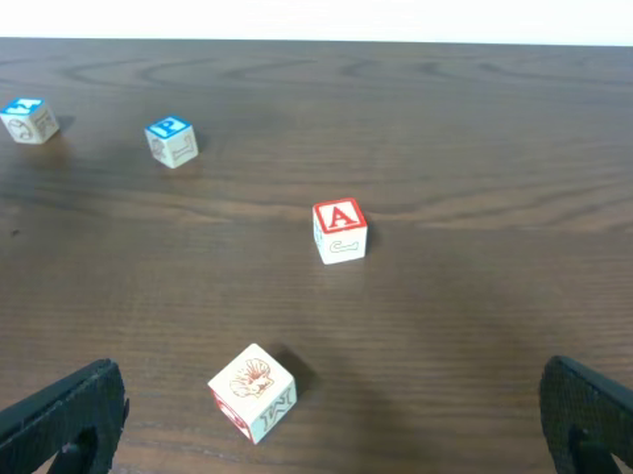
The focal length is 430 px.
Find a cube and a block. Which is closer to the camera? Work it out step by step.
Cube: pixel (27, 113), depth ≈ 37.8 cm
Block: pixel (252, 387), depth ≈ 20.3 cm
Compare the depths: 20.3 < 37.8
Closer to the camera: block
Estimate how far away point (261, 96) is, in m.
0.46
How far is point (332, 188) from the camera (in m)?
0.35
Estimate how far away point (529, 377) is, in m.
0.24
